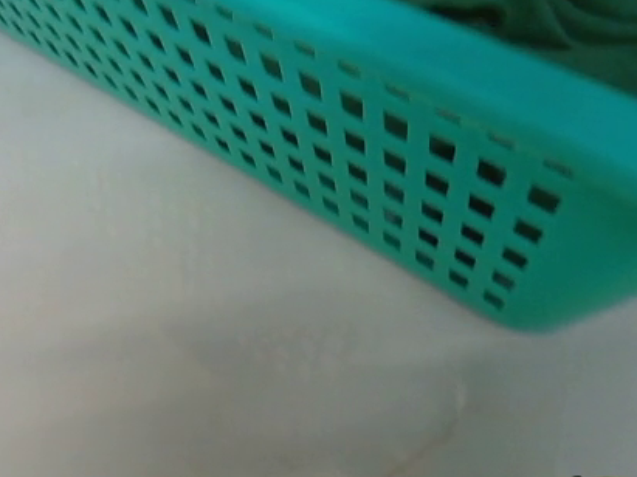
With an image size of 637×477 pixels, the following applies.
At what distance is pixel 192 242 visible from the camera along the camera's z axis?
0.649ft

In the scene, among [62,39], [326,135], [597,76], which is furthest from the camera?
[62,39]

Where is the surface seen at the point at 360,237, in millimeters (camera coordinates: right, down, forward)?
(12, 0, 189)

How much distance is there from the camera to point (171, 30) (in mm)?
151

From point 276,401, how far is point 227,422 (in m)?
0.015

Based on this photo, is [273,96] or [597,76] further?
[597,76]

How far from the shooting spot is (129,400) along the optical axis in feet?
0.543

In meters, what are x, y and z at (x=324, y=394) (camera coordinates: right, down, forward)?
(0.002, 0.044, 0.169)

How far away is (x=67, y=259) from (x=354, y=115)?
4.43 inches

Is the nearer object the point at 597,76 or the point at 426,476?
the point at 426,476

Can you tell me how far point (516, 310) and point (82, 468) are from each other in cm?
12.2

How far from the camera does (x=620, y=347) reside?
0.180 m

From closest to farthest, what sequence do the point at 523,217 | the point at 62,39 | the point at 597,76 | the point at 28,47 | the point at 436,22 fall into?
the point at 436,22
the point at 523,217
the point at 597,76
the point at 62,39
the point at 28,47

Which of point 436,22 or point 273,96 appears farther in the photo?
point 273,96

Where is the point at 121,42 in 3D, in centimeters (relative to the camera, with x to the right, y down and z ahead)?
(-5.7, -5.7, 17.7)

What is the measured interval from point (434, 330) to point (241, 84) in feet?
0.292

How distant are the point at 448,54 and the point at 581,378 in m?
0.119

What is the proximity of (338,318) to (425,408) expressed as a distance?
0.036 meters

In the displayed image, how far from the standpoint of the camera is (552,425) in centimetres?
16.6

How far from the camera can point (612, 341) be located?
0.594ft

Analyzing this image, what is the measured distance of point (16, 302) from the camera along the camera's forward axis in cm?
18.3

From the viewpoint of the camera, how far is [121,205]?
206 mm

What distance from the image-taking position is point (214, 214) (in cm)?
20.5
